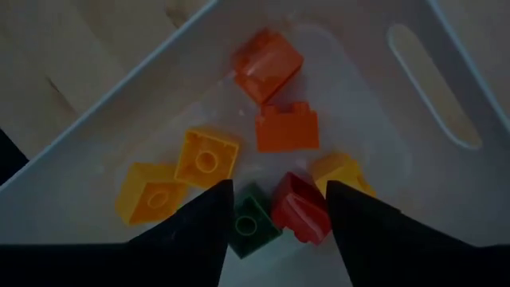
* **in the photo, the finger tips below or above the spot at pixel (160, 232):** Above.
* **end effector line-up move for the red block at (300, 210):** Right: 0.5 inches; down: 1.1 inches.
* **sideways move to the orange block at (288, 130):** Right: 0.2 inches.
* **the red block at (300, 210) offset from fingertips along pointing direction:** 0.9 inches.
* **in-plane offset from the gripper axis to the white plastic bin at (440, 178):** Right: 4.1 inches; down: 0.8 inches.
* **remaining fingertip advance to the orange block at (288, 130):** 1.4 inches.
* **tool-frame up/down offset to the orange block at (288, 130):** Up: 0.6 inches.
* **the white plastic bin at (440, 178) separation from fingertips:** 4.6 inches.
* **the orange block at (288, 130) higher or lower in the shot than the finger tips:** Higher.
